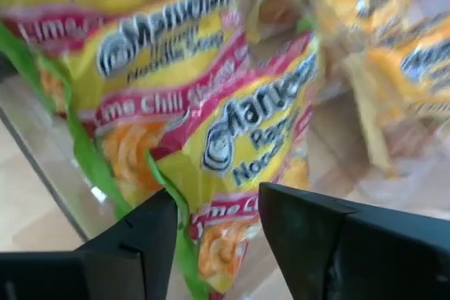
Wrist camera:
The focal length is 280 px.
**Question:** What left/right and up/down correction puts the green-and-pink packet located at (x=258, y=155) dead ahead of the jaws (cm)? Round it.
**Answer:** 2 cm to the right and 1 cm up to line up with the green-and-pink packet located at (x=258, y=155).

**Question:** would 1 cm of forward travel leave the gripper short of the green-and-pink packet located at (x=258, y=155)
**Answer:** yep

